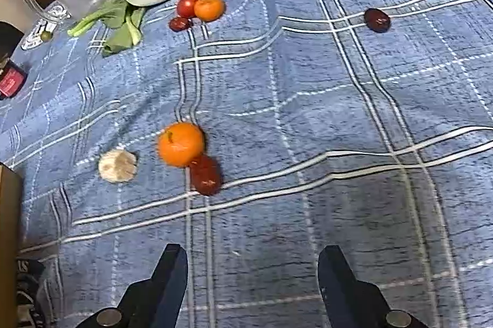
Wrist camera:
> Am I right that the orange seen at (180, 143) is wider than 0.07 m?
No
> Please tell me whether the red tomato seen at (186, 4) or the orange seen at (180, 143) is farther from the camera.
The red tomato
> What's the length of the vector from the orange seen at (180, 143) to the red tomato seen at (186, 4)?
0.205 m
